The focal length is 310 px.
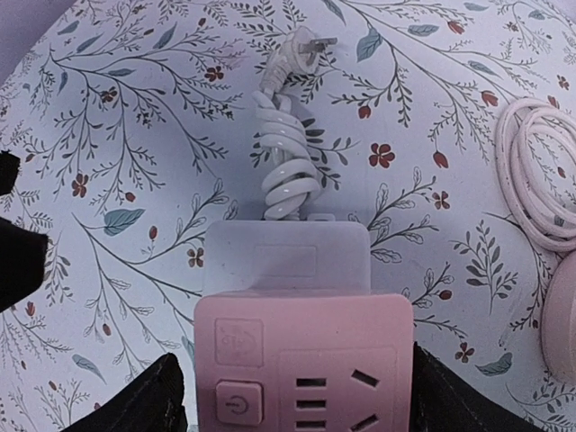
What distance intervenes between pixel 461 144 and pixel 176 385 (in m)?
0.20

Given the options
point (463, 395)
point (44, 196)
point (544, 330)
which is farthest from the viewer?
point (44, 196)

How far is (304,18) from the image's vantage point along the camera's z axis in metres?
0.21

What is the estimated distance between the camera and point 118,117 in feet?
0.65

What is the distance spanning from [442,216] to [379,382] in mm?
125

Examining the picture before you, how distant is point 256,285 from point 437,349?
4.35 inches

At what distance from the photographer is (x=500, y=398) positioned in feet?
0.45

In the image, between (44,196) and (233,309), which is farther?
(44,196)

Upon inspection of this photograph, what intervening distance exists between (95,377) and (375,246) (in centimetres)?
19.8

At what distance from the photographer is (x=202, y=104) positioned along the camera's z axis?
0.19m

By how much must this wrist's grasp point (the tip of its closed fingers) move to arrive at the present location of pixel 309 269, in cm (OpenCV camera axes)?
(0.7, -2.8, 4.2)

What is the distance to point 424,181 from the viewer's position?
6.78 inches

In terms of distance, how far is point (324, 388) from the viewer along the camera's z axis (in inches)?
2.78

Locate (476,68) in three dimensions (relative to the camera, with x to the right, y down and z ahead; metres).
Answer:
(0.145, -0.113, 0.189)

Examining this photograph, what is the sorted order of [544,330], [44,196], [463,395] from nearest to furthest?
[463,395] → [544,330] → [44,196]

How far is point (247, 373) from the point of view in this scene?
0.07 meters

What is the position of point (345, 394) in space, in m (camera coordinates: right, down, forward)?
(0.015, 0.047, 0.070)

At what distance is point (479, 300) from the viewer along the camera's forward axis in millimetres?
154

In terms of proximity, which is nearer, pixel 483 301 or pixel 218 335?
pixel 218 335

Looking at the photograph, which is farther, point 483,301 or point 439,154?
point 439,154

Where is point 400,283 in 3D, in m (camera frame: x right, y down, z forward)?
(0.062, 0.038, 0.160)

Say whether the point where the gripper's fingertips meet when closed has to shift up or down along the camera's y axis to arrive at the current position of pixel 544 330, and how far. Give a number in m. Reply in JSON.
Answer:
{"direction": "down", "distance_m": 0.022}

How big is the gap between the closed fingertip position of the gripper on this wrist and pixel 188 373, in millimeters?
95

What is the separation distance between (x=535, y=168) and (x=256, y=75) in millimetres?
210

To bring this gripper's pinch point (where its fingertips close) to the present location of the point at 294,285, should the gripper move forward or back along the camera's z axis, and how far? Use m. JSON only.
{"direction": "forward", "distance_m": 0.040}

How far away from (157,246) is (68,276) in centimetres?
7.7

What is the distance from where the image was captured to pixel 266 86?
17.6 cm
